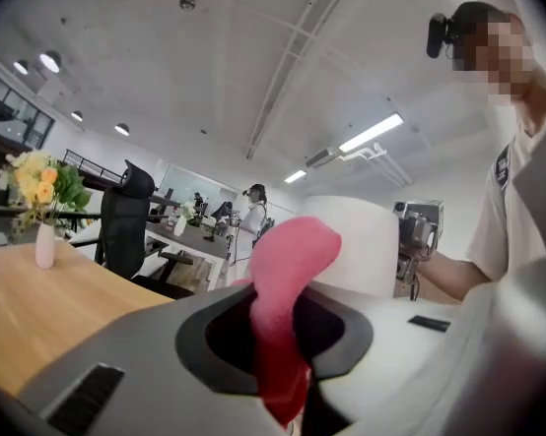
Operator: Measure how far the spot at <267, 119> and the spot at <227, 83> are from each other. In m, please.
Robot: 1.13 m
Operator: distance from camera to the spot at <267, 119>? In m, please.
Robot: 2.78 m
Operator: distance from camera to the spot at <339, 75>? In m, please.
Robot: 1.48 m
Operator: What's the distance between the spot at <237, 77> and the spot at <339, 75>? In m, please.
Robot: 1.81 m
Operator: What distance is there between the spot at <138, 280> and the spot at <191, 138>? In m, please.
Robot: 4.92 m
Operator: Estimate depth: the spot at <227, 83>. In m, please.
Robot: 2.20 m
